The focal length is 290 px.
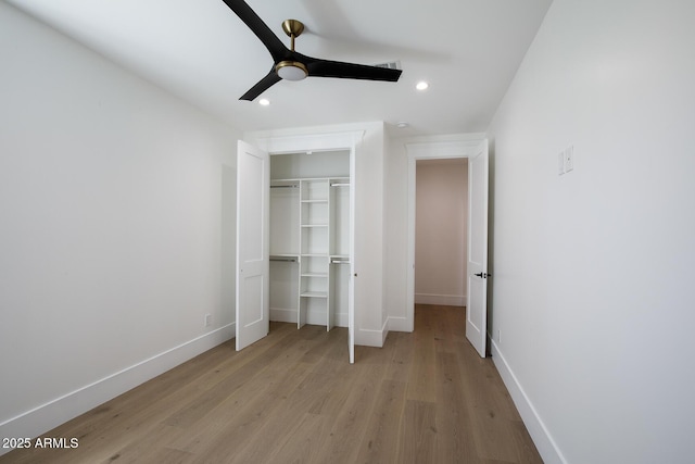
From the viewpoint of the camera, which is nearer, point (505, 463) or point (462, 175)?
point (505, 463)

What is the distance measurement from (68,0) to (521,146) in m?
3.05

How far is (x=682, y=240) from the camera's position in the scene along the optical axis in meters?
0.79

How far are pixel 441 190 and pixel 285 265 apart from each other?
3173 mm

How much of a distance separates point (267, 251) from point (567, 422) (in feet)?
10.6

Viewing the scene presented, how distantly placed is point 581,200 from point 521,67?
1450 mm

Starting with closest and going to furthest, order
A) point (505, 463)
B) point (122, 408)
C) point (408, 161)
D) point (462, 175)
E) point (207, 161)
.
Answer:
point (505, 463), point (122, 408), point (207, 161), point (408, 161), point (462, 175)

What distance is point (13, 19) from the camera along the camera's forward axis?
1.74 meters

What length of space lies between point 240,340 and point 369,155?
2562 millimetres

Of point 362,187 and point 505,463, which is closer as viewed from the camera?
point 505,463

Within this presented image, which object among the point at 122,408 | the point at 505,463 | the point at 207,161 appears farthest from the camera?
the point at 207,161

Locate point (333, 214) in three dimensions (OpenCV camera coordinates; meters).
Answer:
(-0.19, -0.25, 4.19)

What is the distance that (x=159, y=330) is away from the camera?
2693 millimetres

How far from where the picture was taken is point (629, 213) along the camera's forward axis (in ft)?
3.27

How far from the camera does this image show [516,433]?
6.28ft

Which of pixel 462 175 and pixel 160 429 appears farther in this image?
pixel 462 175

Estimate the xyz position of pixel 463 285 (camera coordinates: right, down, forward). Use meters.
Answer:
(2.13, 0.98, 5.41)

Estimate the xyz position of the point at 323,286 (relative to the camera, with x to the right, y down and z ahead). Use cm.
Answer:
(-35, 78, 424)

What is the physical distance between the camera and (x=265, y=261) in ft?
12.3

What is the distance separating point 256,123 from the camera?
140 inches

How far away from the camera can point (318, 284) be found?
13.9ft

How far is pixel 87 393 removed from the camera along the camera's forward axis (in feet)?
6.91

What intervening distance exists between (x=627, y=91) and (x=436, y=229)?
15.1 ft
